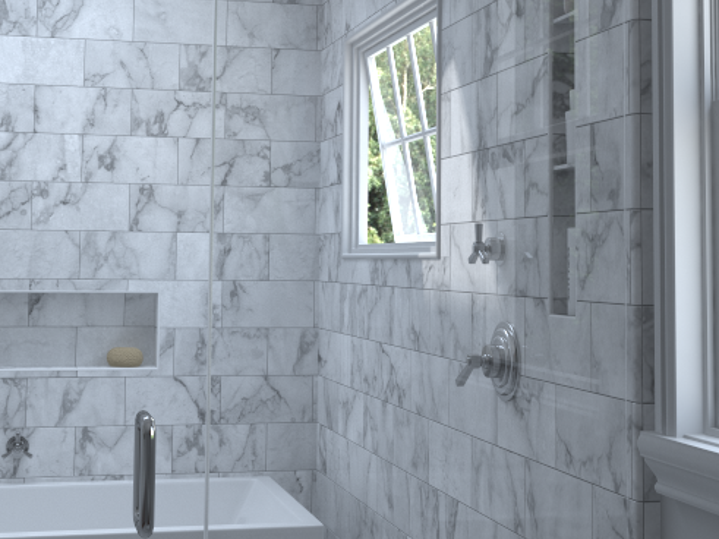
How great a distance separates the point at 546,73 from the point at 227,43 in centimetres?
200

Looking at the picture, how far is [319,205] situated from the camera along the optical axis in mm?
6801

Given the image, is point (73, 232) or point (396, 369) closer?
point (396, 369)

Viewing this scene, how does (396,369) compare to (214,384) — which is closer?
(396,369)

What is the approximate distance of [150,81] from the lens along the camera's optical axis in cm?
674

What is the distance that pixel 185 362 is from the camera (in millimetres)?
6200

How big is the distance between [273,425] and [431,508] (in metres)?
1.21

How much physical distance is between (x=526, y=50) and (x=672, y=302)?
12.9ft

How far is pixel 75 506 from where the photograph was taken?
5.73 m

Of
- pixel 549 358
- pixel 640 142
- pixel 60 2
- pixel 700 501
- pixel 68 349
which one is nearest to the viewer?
pixel 700 501

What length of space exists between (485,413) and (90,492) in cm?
181

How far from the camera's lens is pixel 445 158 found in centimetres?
594

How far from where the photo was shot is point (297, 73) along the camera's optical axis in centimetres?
706

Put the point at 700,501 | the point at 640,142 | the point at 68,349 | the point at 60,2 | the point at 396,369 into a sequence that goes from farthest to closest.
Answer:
the point at 60,2
the point at 68,349
the point at 396,369
the point at 640,142
the point at 700,501

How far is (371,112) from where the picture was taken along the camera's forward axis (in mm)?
14625

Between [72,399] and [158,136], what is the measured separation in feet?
4.82

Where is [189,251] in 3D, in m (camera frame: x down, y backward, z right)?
(-0.09, -6.43, -0.84)

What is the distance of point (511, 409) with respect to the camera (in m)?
5.16

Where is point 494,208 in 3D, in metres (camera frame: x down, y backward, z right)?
(-0.26, -5.63, 0.58)

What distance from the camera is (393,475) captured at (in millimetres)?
5573

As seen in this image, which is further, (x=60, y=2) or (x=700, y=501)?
(x=60, y=2)

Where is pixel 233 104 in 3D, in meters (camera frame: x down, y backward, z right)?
(-0.88, -6.85, -0.67)

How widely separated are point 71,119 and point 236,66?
96 centimetres
